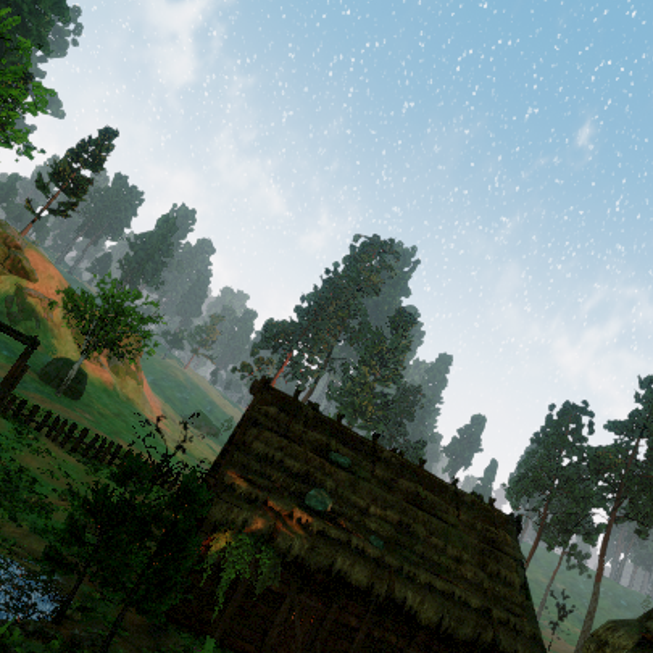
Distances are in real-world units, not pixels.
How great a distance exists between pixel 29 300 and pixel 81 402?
14778 mm

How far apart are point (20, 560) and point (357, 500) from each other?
32.9 ft

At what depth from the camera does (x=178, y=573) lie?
30.7 ft

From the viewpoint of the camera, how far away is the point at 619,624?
1274 cm

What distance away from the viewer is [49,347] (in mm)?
51543

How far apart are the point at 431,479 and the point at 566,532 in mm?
48309

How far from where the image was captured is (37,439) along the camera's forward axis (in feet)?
80.6

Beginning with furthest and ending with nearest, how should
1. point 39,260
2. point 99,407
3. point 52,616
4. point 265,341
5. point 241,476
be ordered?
point 265,341, point 39,260, point 99,407, point 241,476, point 52,616

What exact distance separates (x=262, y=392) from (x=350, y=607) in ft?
27.0

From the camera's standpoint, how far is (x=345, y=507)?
16.7 meters

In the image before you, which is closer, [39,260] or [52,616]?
[52,616]

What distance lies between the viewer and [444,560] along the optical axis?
17094 millimetres

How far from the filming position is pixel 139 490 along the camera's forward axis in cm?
1121

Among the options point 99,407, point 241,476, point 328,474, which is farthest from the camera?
point 99,407

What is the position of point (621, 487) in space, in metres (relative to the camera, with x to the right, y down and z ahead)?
(36.04, 19.86, 59.16)

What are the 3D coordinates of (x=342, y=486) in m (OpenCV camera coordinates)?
(0.61, 5.68, 17.64)

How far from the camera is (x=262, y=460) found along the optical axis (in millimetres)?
16834

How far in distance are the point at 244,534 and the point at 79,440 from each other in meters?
15.5

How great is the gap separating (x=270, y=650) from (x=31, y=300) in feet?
158

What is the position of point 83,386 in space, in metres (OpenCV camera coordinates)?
(-19.88, 5.22, 43.57)

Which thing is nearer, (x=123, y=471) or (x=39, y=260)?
(x=123, y=471)

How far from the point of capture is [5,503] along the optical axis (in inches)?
683

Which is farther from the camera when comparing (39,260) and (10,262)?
(39,260)
